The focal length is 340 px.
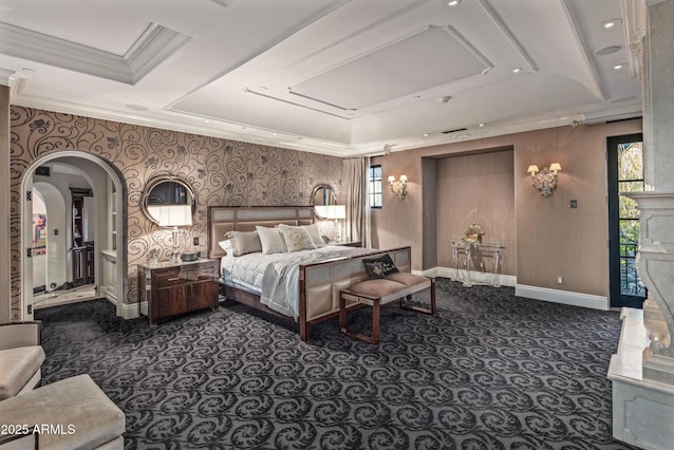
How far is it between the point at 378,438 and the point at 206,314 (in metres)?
3.35

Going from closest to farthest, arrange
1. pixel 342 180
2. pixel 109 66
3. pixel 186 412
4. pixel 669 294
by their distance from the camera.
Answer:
1. pixel 669 294
2. pixel 186 412
3. pixel 109 66
4. pixel 342 180

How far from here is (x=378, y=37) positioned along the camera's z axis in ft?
9.38

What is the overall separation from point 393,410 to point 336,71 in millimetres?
3354

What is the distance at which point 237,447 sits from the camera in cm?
210

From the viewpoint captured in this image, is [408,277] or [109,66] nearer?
[109,66]

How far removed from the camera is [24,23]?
2.71m

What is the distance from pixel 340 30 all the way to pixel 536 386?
3.23 m

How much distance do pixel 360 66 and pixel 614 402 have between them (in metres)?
3.55

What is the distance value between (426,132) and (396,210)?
186cm

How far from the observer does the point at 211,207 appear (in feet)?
17.5

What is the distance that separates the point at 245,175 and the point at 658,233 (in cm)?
525

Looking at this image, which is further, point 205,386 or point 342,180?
point 342,180

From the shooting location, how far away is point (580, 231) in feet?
16.1

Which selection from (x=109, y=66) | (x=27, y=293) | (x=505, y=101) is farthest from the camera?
(x=505, y=101)

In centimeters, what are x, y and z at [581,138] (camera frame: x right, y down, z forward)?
(354, -125, 490)

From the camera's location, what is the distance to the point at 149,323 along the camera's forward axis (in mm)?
4337

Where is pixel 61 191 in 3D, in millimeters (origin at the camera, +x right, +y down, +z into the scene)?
(-5214, -631, 6412)

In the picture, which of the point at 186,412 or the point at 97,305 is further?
the point at 97,305

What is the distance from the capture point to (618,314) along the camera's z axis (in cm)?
457

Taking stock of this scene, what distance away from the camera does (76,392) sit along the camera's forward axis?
1838 mm

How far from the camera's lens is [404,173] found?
7.03 m

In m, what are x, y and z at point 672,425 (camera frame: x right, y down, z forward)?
(1.93, 1.16, 1.96)
